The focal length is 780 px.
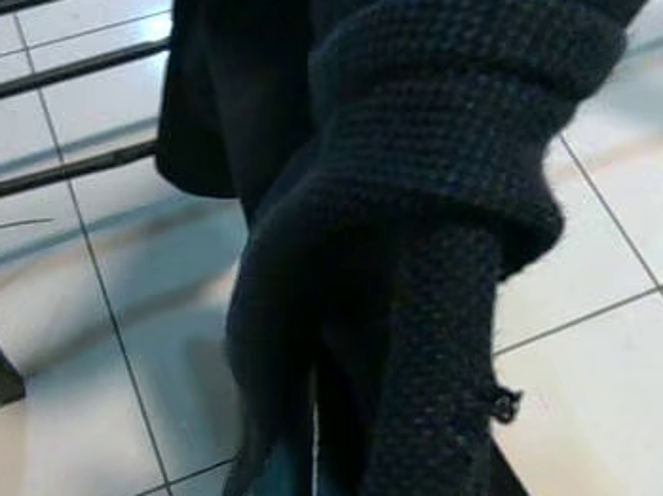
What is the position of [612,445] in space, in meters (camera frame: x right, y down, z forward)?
(0.290, 0.205, 0.802)

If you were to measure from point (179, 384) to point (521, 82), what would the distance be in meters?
0.776

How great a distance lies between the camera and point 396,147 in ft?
0.211

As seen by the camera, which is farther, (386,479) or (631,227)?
(631,227)

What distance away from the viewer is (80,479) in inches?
29.77

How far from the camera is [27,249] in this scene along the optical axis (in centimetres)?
85.9

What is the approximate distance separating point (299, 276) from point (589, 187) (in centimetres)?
91.9

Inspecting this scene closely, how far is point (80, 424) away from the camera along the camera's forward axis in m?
0.779

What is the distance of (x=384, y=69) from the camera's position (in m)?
0.067

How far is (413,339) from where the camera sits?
0.061 m

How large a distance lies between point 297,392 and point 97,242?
0.829m

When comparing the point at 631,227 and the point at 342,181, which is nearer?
the point at 342,181

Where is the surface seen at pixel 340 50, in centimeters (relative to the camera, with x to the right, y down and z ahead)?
(0.1, -1.8, 7.1)

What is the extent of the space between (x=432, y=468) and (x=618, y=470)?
81.1cm

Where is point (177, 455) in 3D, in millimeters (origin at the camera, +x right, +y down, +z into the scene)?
(-156, 208, 771)

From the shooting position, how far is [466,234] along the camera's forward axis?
0.062m

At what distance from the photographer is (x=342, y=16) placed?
0.073 metres

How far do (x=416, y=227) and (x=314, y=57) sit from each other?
0.074 feet

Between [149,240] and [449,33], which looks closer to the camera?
[449,33]

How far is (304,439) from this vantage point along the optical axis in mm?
78
